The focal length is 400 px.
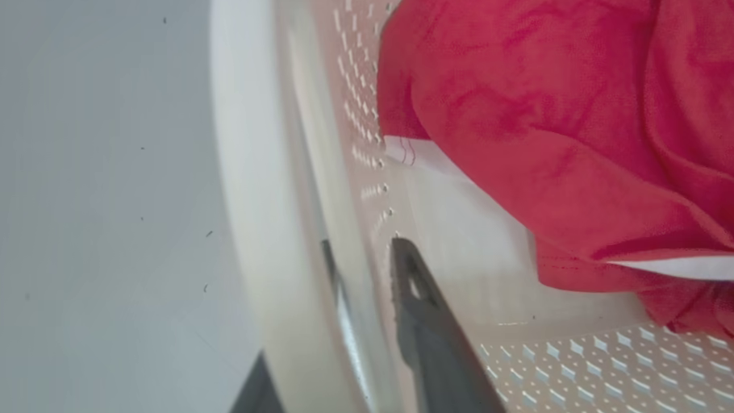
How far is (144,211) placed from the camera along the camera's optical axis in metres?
0.224

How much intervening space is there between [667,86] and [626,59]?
2.0 cm

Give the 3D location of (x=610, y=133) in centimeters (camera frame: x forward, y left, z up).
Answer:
(16.8, -10.5, 3.2)

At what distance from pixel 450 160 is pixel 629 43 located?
0.297 ft

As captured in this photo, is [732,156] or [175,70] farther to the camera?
[175,70]

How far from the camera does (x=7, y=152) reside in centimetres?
22.3

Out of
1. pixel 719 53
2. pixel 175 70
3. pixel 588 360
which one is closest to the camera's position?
pixel 719 53

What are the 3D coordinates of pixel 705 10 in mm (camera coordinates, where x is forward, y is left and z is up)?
(140, -127, 74)

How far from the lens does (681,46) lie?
14.5 cm

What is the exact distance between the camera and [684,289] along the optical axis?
16.6 cm

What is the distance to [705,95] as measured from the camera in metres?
0.146

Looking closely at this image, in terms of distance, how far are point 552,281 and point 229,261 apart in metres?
0.172

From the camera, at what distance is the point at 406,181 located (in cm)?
19.6

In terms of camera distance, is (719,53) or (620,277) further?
(620,277)

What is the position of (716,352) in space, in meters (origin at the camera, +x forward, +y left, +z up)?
(0.162, -0.147, -0.061)

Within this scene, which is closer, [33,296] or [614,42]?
[614,42]

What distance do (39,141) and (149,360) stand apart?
0.141 meters

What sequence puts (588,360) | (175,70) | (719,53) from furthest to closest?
(175,70) > (588,360) > (719,53)

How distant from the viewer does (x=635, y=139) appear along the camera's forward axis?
0.164 metres

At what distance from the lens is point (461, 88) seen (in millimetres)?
179

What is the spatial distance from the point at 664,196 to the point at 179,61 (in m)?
0.241

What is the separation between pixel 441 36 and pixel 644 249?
12.4cm

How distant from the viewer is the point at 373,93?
17.7cm
